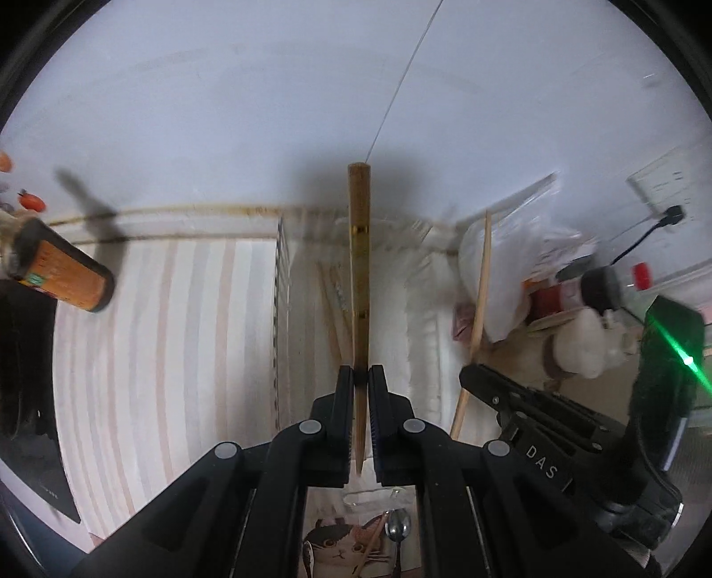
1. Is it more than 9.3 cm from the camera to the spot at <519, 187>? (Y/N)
Y.
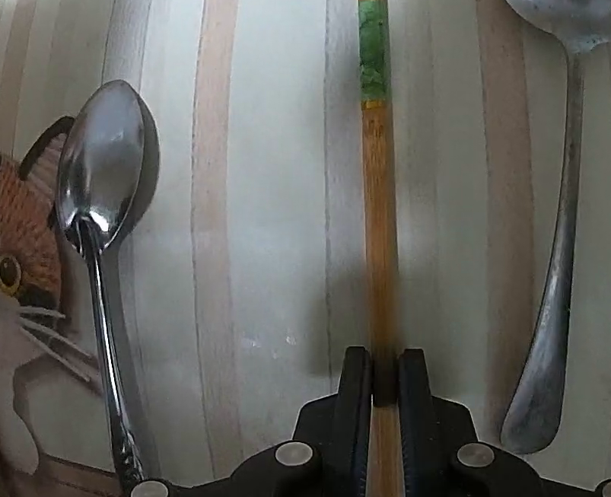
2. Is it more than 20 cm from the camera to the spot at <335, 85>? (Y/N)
N.
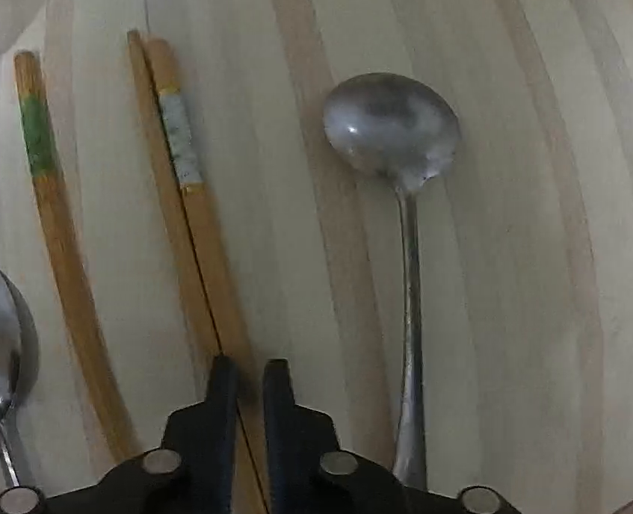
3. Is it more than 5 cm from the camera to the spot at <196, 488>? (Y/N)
Y.
